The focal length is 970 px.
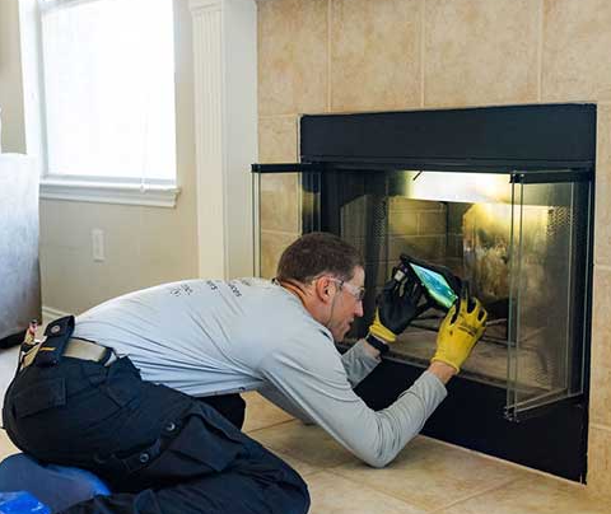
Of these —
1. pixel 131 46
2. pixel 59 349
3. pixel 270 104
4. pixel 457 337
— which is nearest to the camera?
pixel 59 349

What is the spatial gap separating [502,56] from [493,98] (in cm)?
10

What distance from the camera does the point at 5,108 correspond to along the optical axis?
4.30m

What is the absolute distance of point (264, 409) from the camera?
2.84 metres

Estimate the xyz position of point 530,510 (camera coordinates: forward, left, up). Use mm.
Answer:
(2052, -479, -541)

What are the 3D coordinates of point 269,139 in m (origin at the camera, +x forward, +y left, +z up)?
(2.96, 0.11, 0.36)

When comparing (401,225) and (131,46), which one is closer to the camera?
(401,225)

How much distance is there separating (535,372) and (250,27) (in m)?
1.41

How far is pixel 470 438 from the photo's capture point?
245 cm

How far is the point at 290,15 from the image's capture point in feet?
9.25

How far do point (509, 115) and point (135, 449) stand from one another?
113 centimetres

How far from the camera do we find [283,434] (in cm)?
259

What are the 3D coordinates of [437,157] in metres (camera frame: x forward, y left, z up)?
(2.42, -0.33, 0.25)

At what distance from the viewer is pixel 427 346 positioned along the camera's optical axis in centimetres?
260

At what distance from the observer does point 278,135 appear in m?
2.93

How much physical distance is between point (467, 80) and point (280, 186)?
723 mm

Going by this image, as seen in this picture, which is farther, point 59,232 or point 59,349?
point 59,232

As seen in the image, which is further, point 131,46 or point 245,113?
point 131,46

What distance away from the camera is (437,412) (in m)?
2.53

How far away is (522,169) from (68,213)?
2.35 metres

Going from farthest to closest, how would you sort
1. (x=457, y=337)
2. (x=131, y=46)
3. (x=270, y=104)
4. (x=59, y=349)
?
(x=131, y=46) > (x=270, y=104) > (x=457, y=337) > (x=59, y=349)

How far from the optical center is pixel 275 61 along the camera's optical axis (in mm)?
2895

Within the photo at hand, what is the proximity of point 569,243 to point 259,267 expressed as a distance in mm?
1052
